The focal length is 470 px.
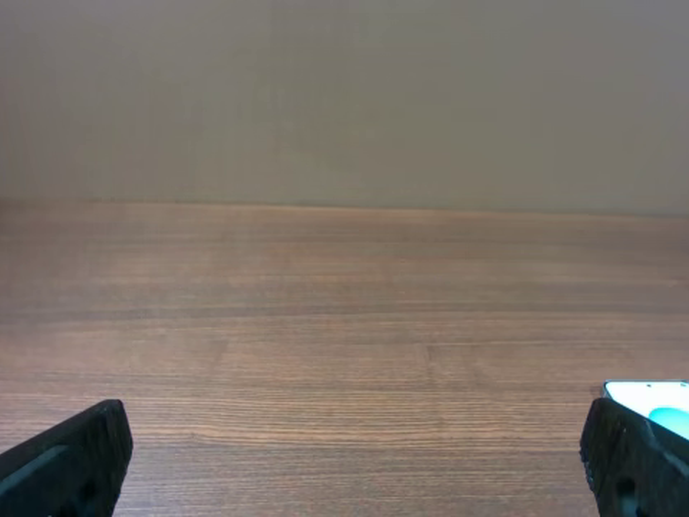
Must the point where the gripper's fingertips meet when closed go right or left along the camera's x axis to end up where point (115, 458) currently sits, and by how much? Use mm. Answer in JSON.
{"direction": "left", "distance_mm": 46}

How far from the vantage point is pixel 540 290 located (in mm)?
462

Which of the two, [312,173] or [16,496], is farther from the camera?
[312,173]

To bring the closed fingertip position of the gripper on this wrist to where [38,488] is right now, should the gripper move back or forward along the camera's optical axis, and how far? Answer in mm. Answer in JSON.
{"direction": "back", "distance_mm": 25}

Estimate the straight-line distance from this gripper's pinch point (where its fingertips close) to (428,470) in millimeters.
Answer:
218

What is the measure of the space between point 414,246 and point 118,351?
32.2 centimetres

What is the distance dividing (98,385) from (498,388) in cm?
29.6

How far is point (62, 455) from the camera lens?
7.5cm

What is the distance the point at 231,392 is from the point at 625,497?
29.5 cm

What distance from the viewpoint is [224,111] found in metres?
0.585

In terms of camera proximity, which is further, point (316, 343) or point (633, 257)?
point (633, 257)

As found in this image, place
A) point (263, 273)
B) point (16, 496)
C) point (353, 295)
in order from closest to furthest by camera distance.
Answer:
1. point (16, 496)
2. point (353, 295)
3. point (263, 273)

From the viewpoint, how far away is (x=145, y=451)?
294 mm

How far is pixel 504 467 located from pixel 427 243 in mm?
302

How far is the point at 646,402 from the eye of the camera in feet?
1.069

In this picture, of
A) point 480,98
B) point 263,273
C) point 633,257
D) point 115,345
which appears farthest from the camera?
point 480,98

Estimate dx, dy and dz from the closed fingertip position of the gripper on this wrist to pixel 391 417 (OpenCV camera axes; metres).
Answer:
(0.030, 0.076, 0.225)

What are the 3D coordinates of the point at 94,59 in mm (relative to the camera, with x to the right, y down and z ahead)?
(-296, -236, 557)

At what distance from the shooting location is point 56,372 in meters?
0.354

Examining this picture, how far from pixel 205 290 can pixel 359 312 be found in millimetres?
151

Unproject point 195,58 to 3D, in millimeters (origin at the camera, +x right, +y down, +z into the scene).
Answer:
(-175, -237, 554)

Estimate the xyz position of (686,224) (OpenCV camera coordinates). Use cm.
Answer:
(46.7, -4.6, 61.4)

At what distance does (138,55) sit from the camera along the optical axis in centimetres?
55.4

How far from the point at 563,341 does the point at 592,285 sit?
11.4 centimetres

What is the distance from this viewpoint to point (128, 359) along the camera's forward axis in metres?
0.367

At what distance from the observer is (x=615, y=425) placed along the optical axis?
8.3 centimetres

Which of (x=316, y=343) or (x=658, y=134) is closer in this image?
(x=316, y=343)
